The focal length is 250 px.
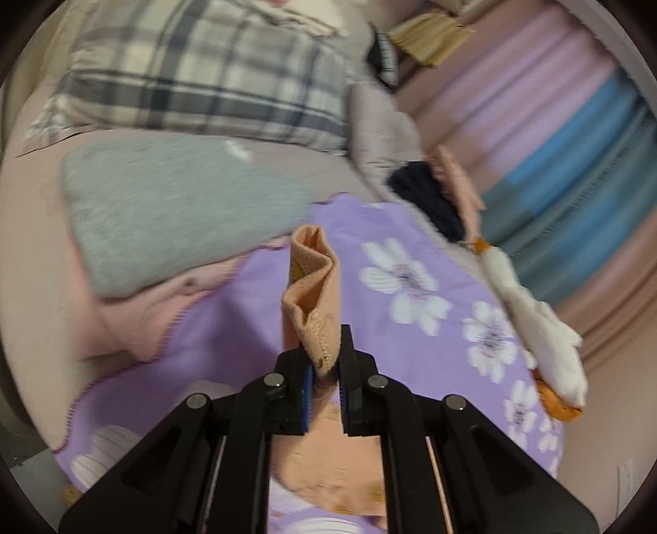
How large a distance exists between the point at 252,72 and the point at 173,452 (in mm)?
452

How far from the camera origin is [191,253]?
0.155m

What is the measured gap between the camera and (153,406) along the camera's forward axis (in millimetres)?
124

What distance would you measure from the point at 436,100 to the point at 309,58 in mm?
1089

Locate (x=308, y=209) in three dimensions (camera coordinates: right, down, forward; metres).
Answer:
(-0.023, -0.066, 0.278)

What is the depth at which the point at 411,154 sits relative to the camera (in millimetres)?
885

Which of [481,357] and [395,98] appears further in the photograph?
[395,98]

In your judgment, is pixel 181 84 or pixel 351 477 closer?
pixel 351 477

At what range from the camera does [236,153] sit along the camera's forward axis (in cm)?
28.3

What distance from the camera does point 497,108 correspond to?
0.948 m

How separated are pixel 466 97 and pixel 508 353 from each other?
1296 millimetres

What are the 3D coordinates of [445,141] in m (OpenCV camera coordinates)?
(0.645, -0.703, 1.164)

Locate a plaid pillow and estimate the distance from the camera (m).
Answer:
(196, 70), 0.232 m

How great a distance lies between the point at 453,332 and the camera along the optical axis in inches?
19.70

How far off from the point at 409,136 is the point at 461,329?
723 millimetres

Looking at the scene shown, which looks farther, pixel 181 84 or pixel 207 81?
pixel 207 81

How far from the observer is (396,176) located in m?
0.633

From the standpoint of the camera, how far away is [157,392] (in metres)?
0.132

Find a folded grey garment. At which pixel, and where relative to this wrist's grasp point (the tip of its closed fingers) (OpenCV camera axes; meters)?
(172, 206), offset (-0.110, -0.079, 0.018)
